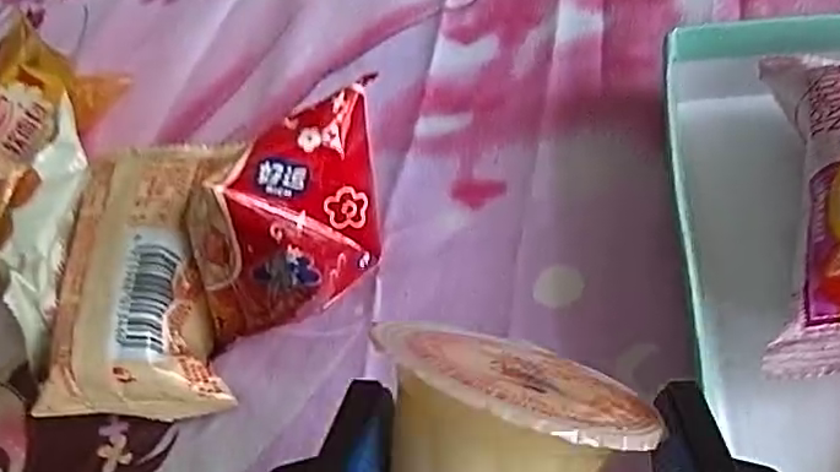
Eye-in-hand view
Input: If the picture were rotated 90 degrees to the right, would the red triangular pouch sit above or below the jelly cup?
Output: Above.
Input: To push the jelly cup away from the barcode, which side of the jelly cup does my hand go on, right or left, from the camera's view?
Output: Left.
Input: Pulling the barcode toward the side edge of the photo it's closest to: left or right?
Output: Left.
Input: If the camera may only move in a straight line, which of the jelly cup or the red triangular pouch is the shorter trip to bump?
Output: The jelly cup.
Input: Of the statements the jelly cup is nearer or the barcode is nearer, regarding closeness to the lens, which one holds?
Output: The jelly cup is nearer.
